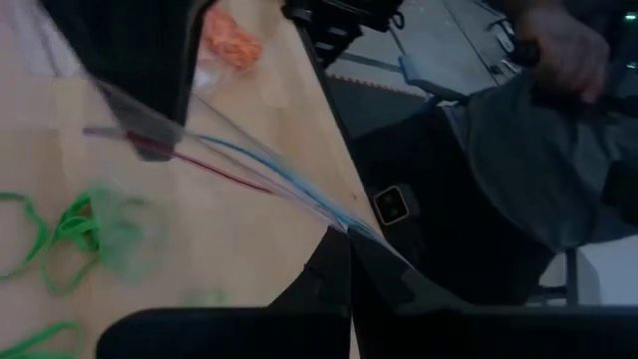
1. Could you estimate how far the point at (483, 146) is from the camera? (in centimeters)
~68.1 cm
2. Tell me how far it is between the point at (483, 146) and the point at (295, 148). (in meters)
~0.462 m
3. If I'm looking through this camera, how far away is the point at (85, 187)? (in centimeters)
~26.4 cm
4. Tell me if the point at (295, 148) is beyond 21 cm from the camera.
yes
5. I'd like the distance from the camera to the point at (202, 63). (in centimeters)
~38.0 cm
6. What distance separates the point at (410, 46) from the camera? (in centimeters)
~263.9 cm
